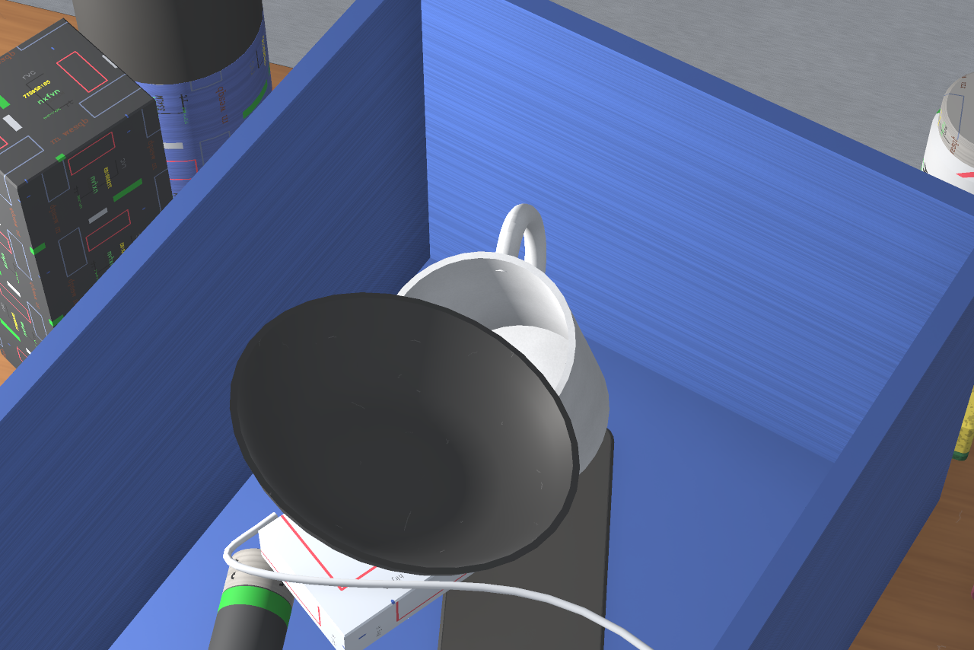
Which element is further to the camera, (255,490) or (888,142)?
(888,142)

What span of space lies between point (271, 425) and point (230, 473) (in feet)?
0.61

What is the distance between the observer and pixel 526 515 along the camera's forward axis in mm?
923

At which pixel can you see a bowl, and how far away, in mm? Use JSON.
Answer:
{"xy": [404, 434], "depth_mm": 951}

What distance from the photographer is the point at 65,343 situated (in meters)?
0.91

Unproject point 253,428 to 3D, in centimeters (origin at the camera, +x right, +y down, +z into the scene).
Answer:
(-9.2, 4.1, 90.8)

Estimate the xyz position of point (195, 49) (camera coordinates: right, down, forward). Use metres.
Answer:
(-0.134, -0.126, 1.058)

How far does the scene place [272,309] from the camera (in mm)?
1059

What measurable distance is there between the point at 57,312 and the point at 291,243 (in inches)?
4.54

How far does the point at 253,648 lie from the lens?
103.5 cm

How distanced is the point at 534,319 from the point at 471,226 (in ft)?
0.39

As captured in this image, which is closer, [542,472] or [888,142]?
[542,472]

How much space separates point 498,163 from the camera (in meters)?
1.11

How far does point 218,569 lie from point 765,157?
0.33 meters

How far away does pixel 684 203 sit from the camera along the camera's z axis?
1.05m

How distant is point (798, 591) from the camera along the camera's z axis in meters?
0.87

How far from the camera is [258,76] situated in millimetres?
1108

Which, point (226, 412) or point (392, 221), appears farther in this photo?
point (392, 221)
